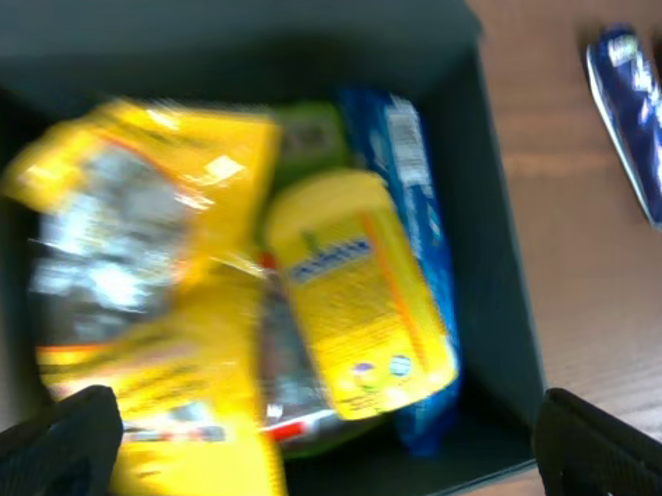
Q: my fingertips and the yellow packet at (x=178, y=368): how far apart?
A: About 7.2 centimetres
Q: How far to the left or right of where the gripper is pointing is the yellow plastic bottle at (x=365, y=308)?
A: 1.6 centimetres to the right
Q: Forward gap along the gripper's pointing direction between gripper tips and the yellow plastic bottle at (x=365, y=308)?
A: About 6.7 centimetres
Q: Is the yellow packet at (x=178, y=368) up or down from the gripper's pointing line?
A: Down
